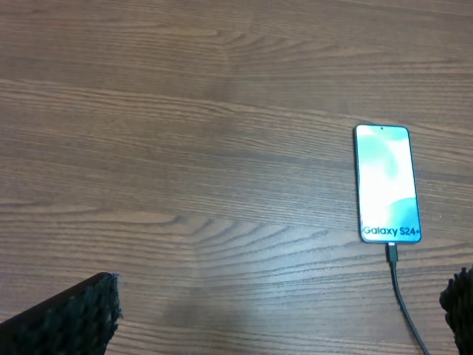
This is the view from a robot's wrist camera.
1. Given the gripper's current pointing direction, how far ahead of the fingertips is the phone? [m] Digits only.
0.286
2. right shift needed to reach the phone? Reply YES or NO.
YES
